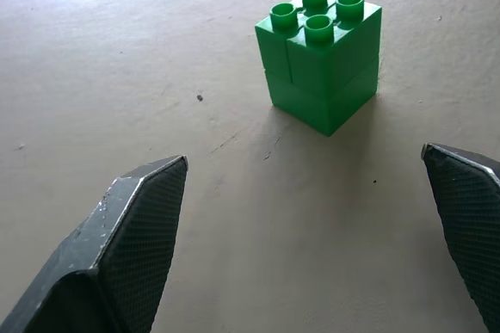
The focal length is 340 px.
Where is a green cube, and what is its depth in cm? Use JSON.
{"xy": [317, 58], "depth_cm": 11.3}
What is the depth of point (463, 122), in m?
0.130
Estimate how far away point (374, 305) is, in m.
0.093
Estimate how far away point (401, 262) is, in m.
0.098
